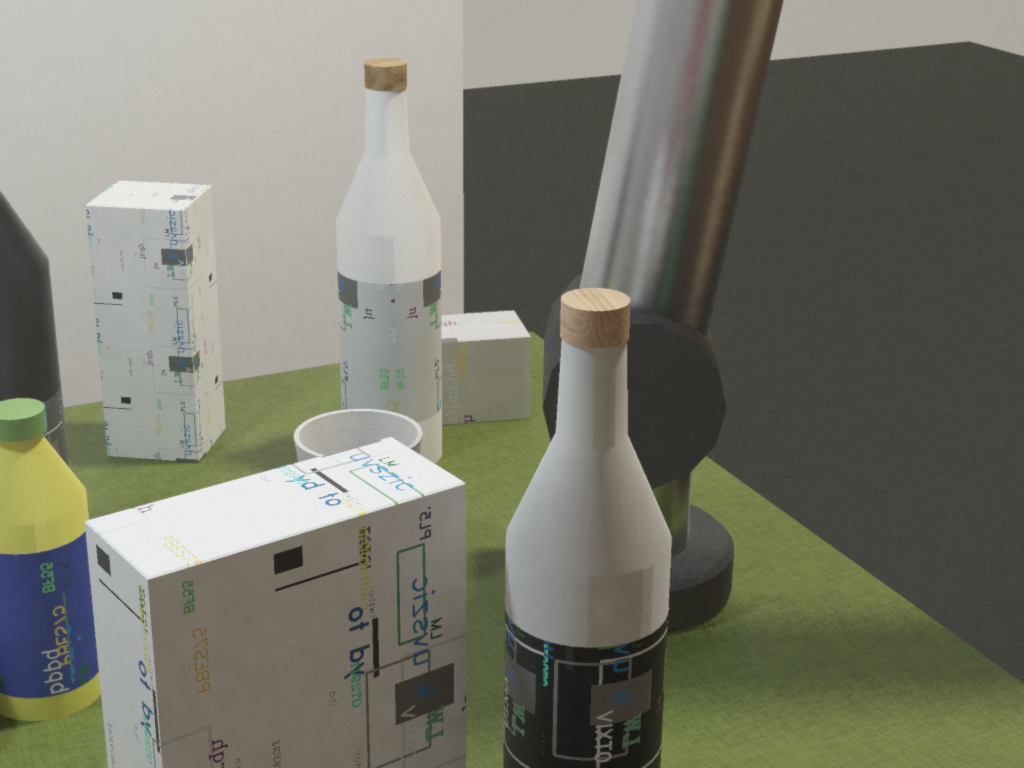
For the box @ 157,319 versus the surface at 775,397, closer to the camera is the box @ 157,319.
As the crow flies, the box @ 157,319 to the bottle @ 587,570 is 2.0 feet.
The distance from the camera to the surface at 23,640 exceeds that to the bottle @ 587,570 by 0.7 feet.
Measured from the camera, the surface at 694,470 is 4.2 feet away.
